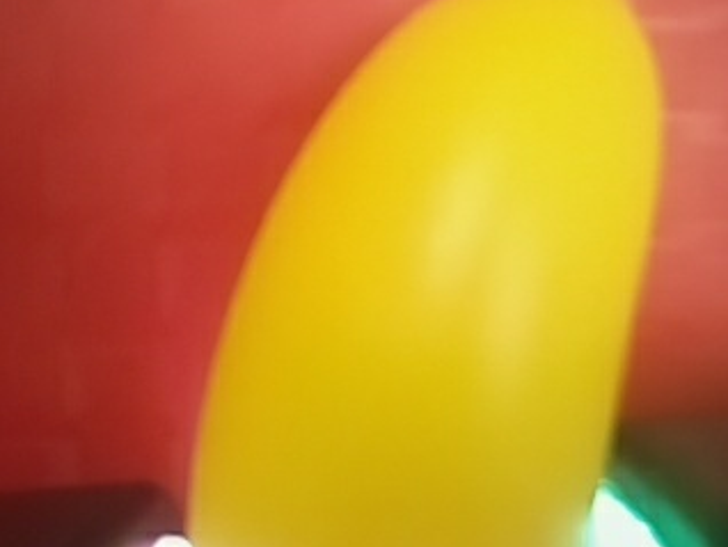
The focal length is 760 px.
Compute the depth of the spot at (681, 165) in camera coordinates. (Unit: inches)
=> 2.6 inches
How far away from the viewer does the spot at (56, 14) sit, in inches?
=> 2.5 inches
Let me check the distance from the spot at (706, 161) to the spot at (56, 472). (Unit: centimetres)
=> 6.7 centimetres
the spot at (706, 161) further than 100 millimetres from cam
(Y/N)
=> N
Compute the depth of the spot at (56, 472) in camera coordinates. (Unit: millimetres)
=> 71 millimetres
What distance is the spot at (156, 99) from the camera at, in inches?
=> 2.6 inches
